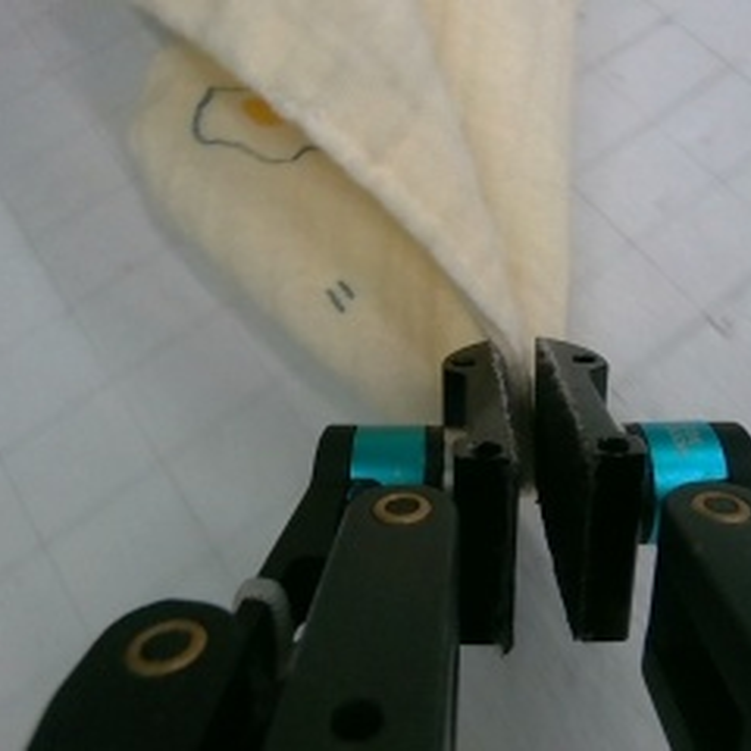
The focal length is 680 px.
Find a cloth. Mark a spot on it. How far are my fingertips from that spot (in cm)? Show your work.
Where the fingertips would meet: at (500, 414), depth ~ 11.2 cm
Cloth: at (348, 142), depth ~ 12.2 cm
Ahead = object depth - fingertip depth = 12.2 - 11.2 = 1.0 cm
Right of the fingertips ~ -2.6 cm
Down from the fingertips ~ -4.8 cm
Distance = sqrt(ahead**2 + right**2 + down**2) = sqrt(1.0**2 + (-2.6)**2 + (-4.8)**2) = 5.5 cm
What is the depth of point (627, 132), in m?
0.143
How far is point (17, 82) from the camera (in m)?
0.157
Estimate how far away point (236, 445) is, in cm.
12.2
